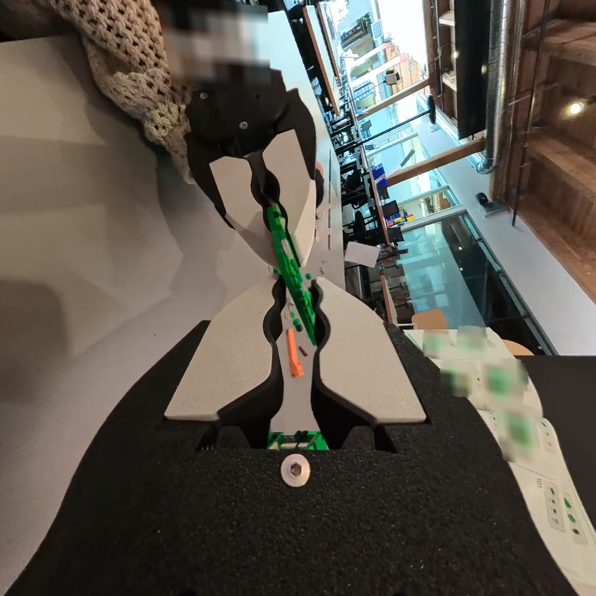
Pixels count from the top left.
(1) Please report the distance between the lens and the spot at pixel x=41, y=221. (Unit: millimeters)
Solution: 146 millimeters.
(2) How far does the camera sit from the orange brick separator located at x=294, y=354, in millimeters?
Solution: I'd estimate 377 millimeters.
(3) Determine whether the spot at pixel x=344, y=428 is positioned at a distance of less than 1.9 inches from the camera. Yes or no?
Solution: no
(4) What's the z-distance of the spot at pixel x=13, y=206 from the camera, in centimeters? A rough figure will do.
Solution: 14 centimeters, roughly.
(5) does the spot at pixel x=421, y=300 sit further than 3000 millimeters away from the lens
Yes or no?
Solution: yes
